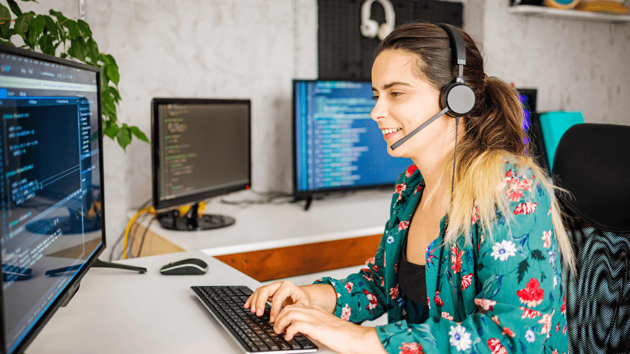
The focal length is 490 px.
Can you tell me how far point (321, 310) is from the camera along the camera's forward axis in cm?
82

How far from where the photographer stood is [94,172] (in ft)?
3.22

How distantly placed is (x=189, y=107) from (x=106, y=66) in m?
0.50

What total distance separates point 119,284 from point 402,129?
692 millimetres

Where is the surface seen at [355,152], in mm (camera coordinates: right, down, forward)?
(184, -110, 2193)

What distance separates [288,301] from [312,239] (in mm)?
695

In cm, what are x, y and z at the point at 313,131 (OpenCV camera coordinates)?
(0, -19, 209)

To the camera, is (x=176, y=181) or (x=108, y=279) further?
(x=176, y=181)

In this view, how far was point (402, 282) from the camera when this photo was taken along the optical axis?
1062mm

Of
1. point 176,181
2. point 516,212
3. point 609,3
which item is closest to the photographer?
point 516,212

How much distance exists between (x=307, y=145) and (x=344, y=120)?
0.21 meters

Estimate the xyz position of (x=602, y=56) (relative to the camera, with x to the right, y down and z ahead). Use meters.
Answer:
(1.74, -0.73, 2.96)

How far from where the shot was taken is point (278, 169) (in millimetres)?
2328

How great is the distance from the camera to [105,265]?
3.72ft

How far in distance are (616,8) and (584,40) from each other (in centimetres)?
24

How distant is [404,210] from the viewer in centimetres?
115

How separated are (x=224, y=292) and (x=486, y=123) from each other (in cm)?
64

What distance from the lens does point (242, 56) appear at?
85.4 inches

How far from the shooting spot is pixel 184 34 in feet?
6.66

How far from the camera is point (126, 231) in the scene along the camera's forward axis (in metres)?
1.89

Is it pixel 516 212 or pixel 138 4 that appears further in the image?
pixel 138 4

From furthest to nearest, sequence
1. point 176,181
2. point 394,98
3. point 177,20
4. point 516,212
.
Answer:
point 177,20, point 176,181, point 394,98, point 516,212

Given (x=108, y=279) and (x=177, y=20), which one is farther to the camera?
(x=177, y=20)
